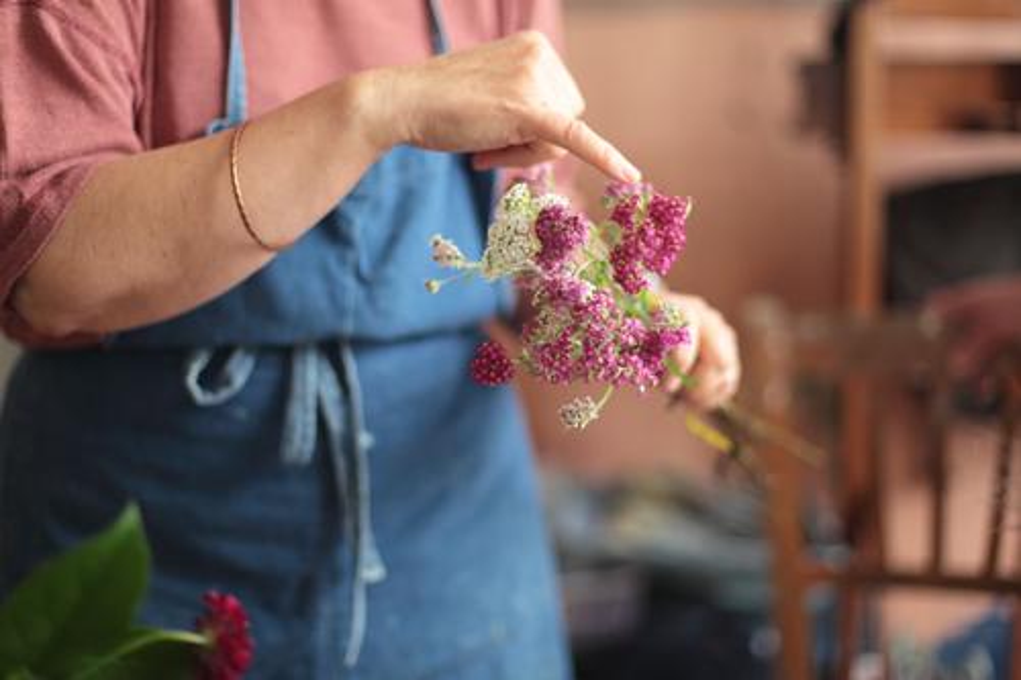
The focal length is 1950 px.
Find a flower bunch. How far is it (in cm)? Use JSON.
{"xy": [582, 288], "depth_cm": 97.5}
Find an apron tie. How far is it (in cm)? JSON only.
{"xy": [299, 448], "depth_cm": 138.9}
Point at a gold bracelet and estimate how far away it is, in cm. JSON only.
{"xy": [241, 201], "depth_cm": 110.1}
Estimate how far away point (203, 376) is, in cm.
139.2
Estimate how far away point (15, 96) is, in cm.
111.6
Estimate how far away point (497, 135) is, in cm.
107.3
